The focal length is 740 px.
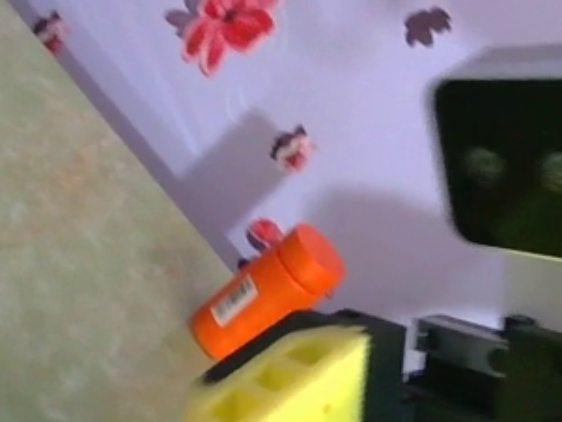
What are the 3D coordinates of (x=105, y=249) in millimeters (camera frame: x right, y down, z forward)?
(-125, 27, 527)

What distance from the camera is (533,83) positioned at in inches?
5.70

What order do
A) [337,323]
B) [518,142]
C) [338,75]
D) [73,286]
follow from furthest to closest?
[338,75] → [73,286] → [337,323] → [518,142]

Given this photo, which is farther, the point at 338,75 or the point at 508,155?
the point at 338,75

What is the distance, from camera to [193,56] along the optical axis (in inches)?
27.96

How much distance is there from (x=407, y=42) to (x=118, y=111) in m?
0.29

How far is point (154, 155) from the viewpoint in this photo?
73.8 cm

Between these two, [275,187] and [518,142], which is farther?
[275,187]

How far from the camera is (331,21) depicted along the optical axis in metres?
0.67

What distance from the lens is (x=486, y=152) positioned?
15.9cm

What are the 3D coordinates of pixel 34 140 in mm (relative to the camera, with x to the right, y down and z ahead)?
(-184, -52, 552)

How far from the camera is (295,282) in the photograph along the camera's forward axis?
0.51 metres

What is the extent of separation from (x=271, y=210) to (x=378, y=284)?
12.5 centimetres

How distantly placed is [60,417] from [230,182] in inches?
14.45

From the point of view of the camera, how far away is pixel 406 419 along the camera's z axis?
0.19 m

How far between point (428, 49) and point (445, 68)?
2.3cm

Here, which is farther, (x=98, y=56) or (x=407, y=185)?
(x=98, y=56)

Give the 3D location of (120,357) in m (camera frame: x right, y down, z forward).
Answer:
(-0.100, 0.091, 0.459)

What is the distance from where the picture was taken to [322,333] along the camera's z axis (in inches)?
6.89

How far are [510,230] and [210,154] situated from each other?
57.4 centimetres

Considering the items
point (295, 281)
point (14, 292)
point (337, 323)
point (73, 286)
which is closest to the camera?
point (337, 323)

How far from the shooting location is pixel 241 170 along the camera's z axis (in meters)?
0.72

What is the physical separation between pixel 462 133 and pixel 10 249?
353 millimetres
